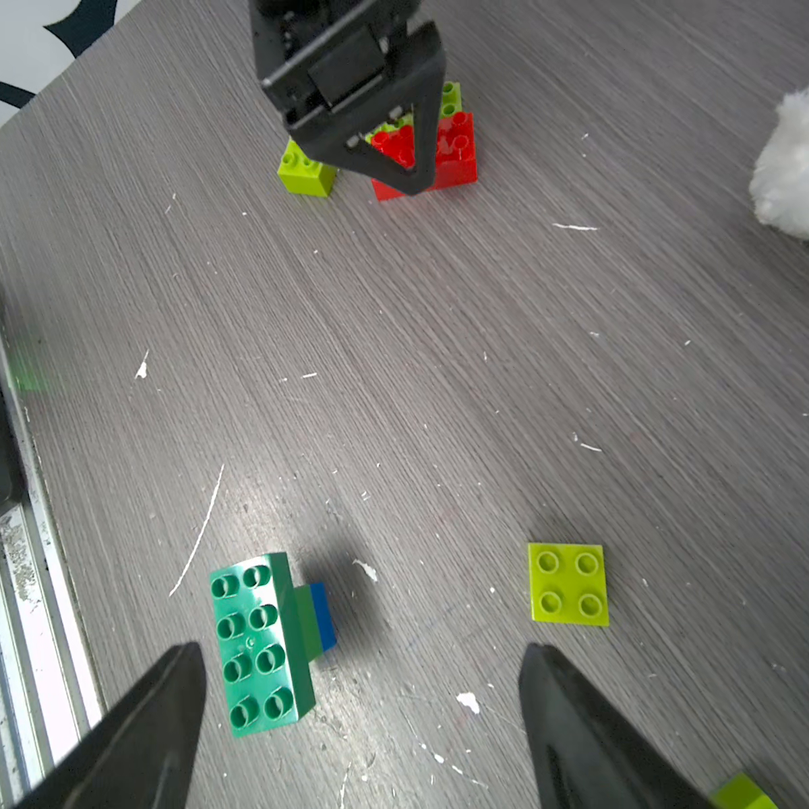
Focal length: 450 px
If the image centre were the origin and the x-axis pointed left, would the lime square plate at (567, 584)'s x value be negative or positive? Negative.
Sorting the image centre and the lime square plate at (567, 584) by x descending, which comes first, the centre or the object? The object.
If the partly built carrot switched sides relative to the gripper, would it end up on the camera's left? No.
